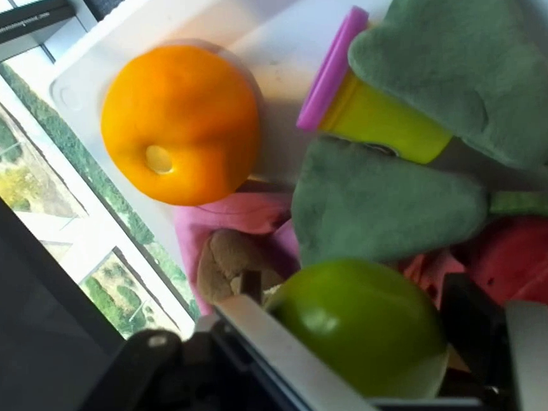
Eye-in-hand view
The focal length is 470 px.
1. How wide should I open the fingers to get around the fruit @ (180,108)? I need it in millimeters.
Maybe 75 millimeters.
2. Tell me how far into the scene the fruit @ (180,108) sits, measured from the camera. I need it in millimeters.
Approximately 206 millimeters.
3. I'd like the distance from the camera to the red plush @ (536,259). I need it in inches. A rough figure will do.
Looks like 7 inches.
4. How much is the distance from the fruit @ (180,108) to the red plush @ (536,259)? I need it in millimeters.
I'd say 156 millimeters.
